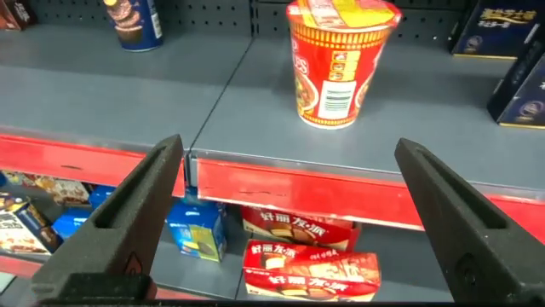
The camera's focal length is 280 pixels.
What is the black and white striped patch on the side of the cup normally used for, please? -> Scanning the product at checkout.
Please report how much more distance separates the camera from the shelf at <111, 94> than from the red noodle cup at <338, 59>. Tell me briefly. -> Just about 0.118 meters.
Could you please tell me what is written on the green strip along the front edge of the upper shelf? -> The strip along the front edge of the upper shelf is actually red, not green, and no writing is clear on it.
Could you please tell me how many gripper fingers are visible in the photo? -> There are two gripper fingers visible.
